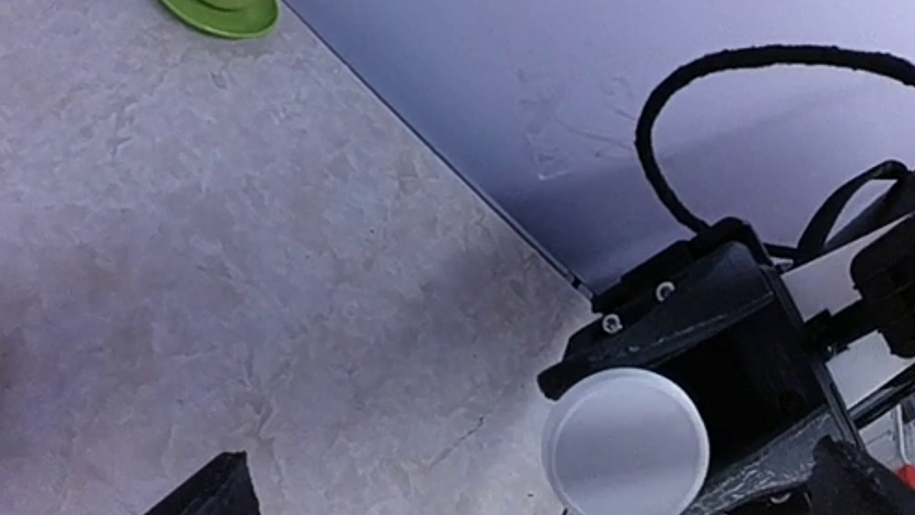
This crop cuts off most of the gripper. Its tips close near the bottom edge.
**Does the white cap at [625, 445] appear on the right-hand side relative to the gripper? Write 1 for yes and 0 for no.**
1

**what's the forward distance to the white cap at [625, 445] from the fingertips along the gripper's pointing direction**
roughly 1.1 cm

